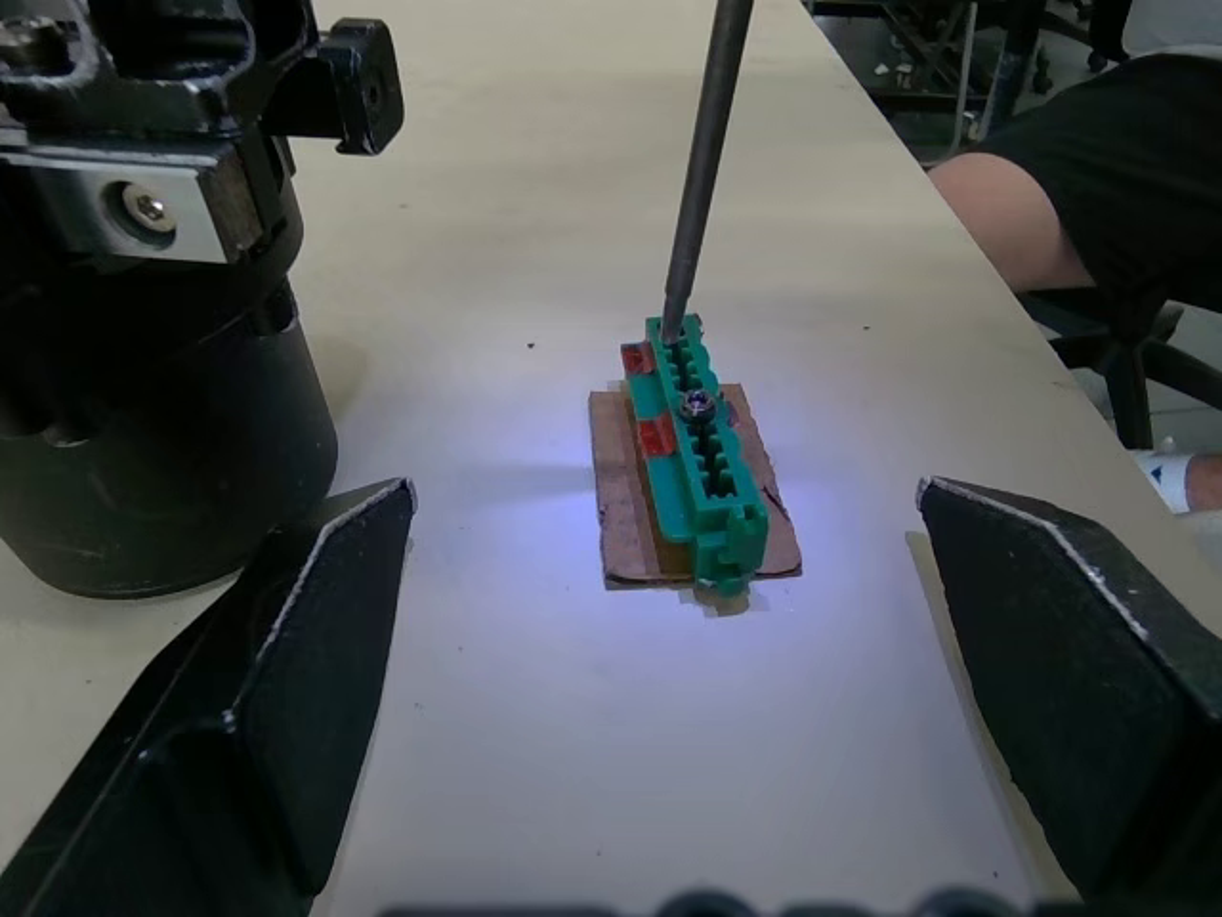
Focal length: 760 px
Prompt: How far off is the brown card from whoever took this picture?
Response: 11 cm or so.

